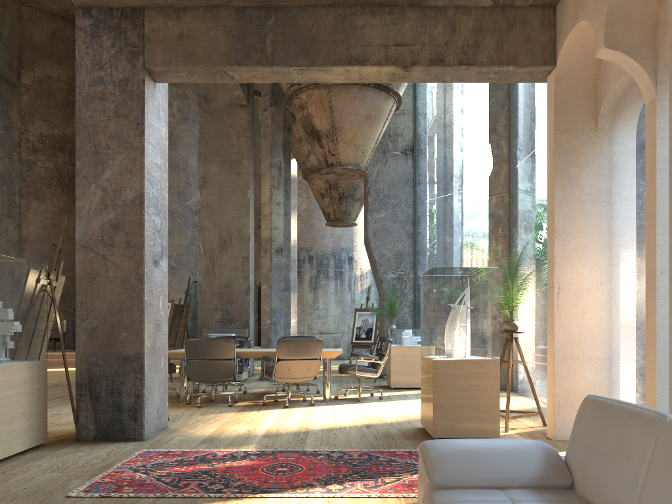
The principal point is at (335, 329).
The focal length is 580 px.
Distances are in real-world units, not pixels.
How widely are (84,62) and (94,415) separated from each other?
10.3ft

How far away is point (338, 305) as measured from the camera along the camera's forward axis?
61.2ft

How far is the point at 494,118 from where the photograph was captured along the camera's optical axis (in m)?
9.51

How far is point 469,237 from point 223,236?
25632 mm

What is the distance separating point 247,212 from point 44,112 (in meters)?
11.6

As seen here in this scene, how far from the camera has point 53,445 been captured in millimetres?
4938

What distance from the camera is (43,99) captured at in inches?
753

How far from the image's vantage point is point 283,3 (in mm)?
5060

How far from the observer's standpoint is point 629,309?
29.6 metres

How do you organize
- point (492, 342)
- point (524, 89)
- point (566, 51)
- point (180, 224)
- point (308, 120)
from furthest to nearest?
1. point (492, 342)
2. point (524, 89)
3. point (180, 224)
4. point (308, 120)
5. point (566, 51)

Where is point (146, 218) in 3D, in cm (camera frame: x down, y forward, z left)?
(-100, 517, 170)

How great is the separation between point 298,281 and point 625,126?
19.9 meters

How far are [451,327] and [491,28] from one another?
29485 mm

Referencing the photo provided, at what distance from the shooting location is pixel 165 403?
226 inches

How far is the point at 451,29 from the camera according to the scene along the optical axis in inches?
201

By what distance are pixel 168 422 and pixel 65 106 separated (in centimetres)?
1763

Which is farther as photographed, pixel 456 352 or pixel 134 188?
pixel 456 352

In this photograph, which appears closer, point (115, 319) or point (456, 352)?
point (115, 319)

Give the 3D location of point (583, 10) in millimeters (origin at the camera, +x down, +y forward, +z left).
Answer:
(-2518, 4541, -1951)

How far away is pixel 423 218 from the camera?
25625mm

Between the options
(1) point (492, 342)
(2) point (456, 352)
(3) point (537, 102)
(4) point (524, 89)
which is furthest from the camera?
(1) point (492, 342)

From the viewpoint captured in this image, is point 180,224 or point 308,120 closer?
point 308,120

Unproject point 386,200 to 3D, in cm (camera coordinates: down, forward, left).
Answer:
(-260, 1156, -102)
